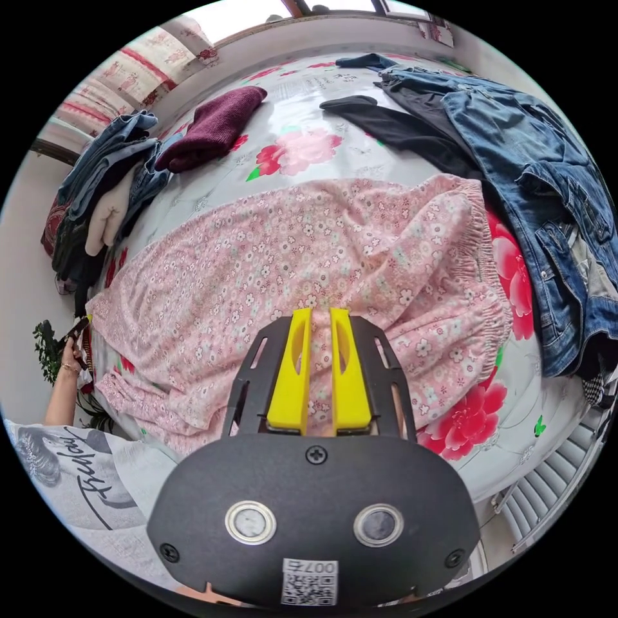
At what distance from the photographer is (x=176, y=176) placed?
32.2cm

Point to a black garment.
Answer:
(399,129)

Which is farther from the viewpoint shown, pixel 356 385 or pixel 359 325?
pixel 359 325

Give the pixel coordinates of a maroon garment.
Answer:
(215, 125)

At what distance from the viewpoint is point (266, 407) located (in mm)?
64

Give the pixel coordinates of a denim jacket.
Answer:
[547, 161]

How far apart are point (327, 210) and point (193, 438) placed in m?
0.343

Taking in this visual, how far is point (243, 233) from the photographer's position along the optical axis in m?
0.208

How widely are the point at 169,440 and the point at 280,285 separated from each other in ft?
1.035

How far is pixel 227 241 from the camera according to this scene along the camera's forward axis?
213 millimetres

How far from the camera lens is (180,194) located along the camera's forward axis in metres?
0.294

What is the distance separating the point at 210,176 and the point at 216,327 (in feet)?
1.034

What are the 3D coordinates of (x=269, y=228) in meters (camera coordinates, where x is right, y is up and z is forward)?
(-0.047, 0.103, 0.199)

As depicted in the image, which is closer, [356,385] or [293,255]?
[356,385]

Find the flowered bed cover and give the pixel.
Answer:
(302, 83)

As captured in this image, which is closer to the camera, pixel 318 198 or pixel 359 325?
pixel 359 325

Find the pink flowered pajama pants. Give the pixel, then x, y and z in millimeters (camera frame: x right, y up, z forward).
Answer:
[309, 257], at (0, 59, 180)

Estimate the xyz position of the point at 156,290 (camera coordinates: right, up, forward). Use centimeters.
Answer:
(-26.0, 4.2, 24.3)

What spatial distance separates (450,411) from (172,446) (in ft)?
1.304

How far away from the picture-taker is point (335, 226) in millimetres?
177

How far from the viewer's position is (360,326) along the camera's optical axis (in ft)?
0.326

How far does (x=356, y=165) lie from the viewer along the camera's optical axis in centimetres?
19.0

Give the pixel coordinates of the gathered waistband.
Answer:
[496,290]
